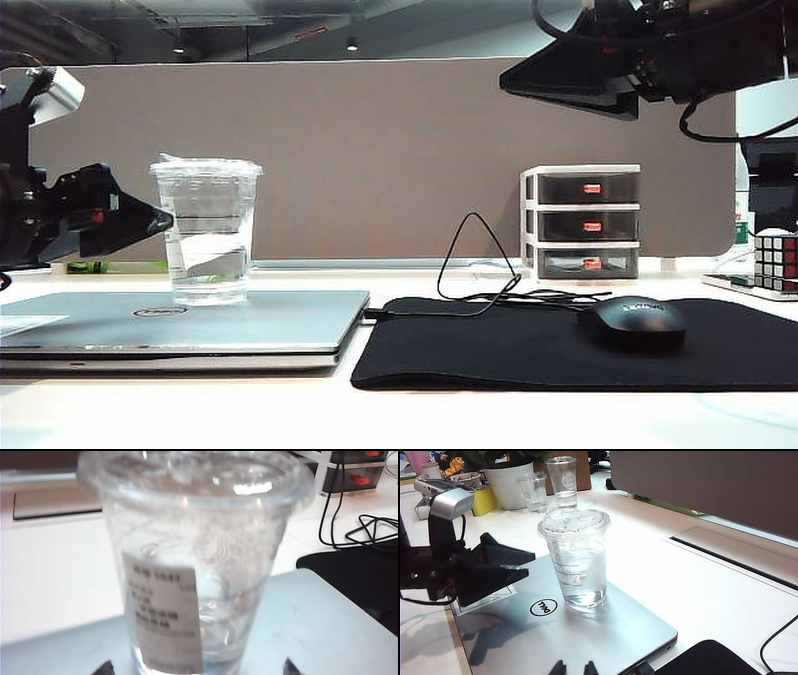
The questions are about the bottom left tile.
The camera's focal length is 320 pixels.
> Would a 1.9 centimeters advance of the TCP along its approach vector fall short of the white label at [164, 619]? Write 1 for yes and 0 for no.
1
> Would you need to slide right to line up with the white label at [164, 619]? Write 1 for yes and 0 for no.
0
